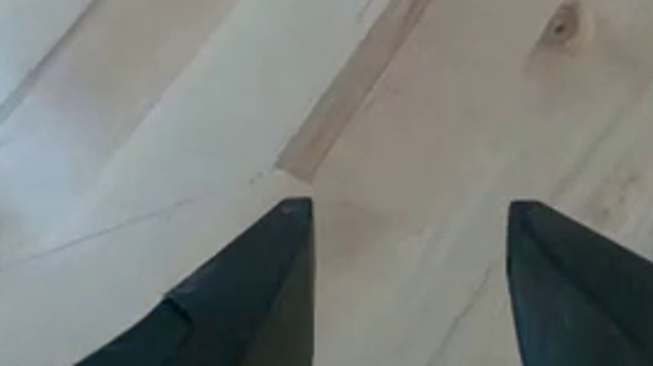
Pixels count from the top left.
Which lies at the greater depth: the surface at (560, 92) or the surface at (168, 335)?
The surface at (560, 92)
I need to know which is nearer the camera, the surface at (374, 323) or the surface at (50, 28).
The surface at (374, 323)
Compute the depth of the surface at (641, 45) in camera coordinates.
About 193 mm
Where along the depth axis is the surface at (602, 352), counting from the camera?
About 78 mm
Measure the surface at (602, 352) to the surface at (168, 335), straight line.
About 41 mm
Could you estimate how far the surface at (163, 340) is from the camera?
About 69 mm
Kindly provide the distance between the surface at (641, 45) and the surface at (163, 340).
About 161 mm
